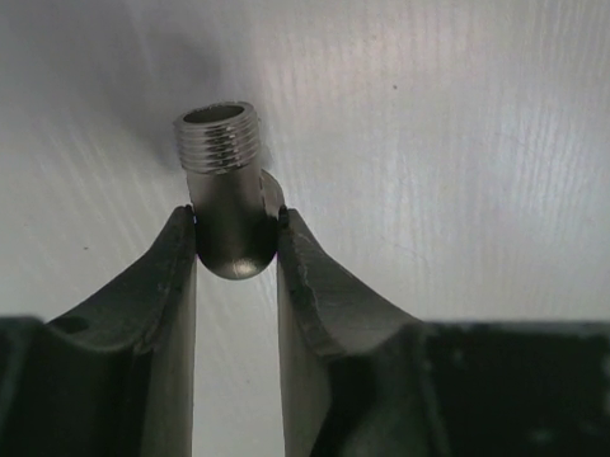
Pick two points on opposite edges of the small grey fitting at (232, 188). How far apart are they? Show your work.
True span: about 4.5 cm
Endpoints: (217, 105), (250, 277)
Span in pixels = sqrt((250 - 217)^2 + (277 - 105)^2) = 175 px
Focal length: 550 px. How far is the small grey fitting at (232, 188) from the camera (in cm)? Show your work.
Depth = focal length * true span / span in pixels = 550 * 4.5 / 175 = 14.1 cm
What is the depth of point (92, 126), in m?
0.139
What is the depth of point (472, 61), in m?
0.148
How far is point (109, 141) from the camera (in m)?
0.143
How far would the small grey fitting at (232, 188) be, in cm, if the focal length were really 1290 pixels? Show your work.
Depth = focal length * true span / span in pixels = 1290 * 4.5 / 175 = 33.2 cm
